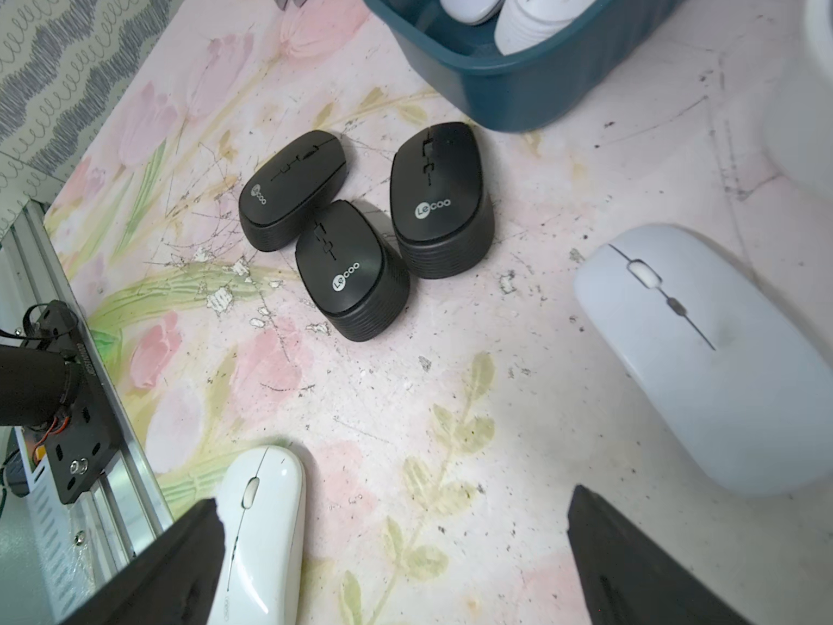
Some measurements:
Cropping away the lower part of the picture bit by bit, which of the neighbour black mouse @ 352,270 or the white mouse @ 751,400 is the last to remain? the neighbour black mouse
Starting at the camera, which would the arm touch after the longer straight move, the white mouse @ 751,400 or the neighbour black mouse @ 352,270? the neighbour black mouse
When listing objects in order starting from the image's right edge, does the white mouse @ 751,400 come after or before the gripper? before
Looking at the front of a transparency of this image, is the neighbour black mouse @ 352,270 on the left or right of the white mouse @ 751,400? left
